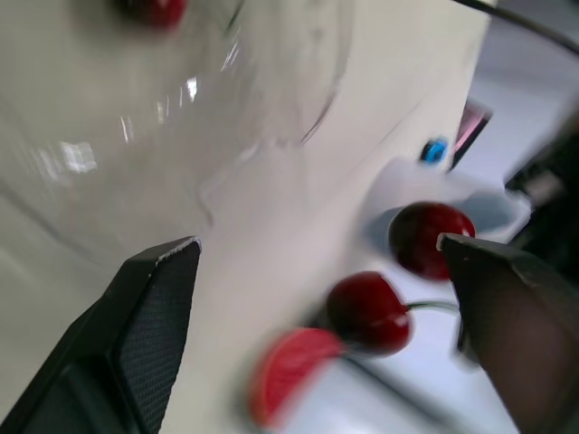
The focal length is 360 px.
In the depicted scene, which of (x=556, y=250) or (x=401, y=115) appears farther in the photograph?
(x=401, y=115)

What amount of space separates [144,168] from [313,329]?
33.0 centimetres

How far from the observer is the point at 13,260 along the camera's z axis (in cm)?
15.5

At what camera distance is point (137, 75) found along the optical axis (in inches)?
6.55

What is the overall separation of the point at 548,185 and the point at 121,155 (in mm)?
186

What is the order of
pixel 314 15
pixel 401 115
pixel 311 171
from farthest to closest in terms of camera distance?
pixel 401 115, pixel 311 171, pixel 314 15

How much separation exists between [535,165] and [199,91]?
16.5cm

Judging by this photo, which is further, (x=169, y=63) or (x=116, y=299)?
(x=169, y=63)

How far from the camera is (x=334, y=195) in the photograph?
16.00 inches

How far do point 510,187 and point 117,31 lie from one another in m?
0.182

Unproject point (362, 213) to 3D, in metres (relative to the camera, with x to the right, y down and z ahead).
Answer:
(0.103, -0.008, 0.497)

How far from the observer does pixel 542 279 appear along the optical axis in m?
0.066

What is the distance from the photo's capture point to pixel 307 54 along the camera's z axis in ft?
0.845

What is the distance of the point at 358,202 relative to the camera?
1.579 feet

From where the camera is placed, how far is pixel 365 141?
0.410 metres

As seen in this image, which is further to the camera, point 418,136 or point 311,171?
point 418,136

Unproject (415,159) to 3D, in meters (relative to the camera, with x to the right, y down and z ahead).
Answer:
(0.216, -0.102, 0.599)

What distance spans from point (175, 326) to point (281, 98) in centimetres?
21.1

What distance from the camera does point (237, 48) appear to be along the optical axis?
0.202m

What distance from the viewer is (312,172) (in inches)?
13.22

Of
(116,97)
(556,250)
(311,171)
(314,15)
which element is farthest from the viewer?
(311,171)

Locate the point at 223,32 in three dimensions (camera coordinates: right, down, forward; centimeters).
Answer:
(-3.5, -10.2, 19.1)

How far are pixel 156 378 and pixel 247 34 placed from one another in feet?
0.639
